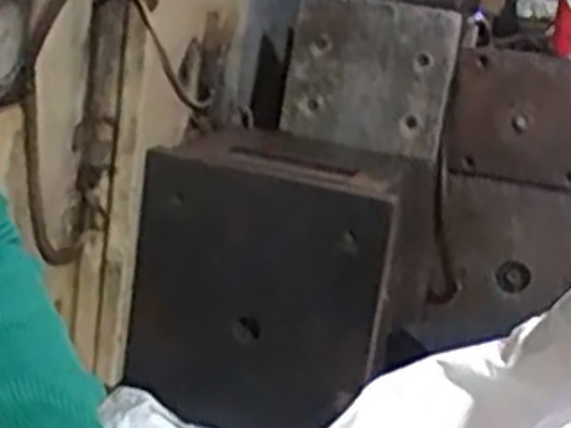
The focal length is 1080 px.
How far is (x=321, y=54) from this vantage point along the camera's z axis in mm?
1707

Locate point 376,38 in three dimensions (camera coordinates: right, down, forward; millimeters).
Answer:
(143, -275, 1686)

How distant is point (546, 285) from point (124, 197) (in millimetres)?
695

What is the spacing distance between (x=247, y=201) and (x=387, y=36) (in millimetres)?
384

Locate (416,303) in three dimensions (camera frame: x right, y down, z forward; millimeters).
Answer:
(213, 146, 1757)

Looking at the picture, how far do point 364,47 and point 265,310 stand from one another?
1.530 ft

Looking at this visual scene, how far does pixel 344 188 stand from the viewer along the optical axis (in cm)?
144.1

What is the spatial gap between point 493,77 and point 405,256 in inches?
13.11

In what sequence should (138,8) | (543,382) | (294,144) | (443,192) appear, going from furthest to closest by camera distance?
(443,192)
(294,144)
(138,8)
(543,382)

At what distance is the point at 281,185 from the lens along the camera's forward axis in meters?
1.48

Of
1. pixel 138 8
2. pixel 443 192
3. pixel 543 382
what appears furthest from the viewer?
pixel 443 192

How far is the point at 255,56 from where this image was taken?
1963 mm

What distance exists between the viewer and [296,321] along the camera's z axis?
58.15 inches

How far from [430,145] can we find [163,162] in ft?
1.35

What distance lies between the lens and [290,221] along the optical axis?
1.47 meters

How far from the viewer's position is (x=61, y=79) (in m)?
1.43

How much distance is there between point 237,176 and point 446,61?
394 millimetres

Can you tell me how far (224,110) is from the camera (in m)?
1.72

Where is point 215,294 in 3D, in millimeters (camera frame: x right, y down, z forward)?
(-97, 112, 1513)

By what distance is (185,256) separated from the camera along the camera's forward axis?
1524 millimetres

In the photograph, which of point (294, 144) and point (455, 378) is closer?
point (455, 378)

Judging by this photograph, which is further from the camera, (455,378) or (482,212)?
(482,212)
